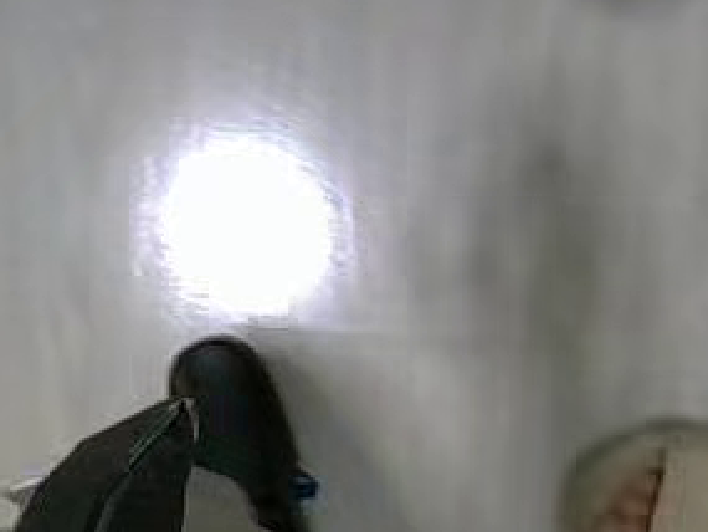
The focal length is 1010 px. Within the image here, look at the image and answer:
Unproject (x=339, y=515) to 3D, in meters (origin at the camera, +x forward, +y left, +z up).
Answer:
(0.680, 0.010, -0.169)

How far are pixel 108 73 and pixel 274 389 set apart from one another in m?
0.232

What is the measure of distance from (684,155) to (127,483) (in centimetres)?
62.6

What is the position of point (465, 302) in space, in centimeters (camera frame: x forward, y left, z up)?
(67.3, -7.5, -2.4)

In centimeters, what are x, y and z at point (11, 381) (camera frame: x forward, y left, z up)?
(68.2, 22.8, -7.7)

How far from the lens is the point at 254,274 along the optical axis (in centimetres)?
67.5

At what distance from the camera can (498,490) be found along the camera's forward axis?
67.5 centimetres

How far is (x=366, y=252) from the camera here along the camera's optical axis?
673 millimetres

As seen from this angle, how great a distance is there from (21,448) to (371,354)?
0.244 m

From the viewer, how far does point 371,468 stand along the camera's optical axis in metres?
0.677

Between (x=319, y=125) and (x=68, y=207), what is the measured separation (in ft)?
0.570

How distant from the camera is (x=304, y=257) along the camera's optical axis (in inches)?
26.53

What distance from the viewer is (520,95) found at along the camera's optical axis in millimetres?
666

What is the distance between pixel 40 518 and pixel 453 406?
0.600 meters

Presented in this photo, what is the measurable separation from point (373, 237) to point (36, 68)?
243 mm

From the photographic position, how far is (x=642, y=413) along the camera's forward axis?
2.203ft

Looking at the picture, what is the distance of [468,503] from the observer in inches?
26.59

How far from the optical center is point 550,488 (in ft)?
2.211
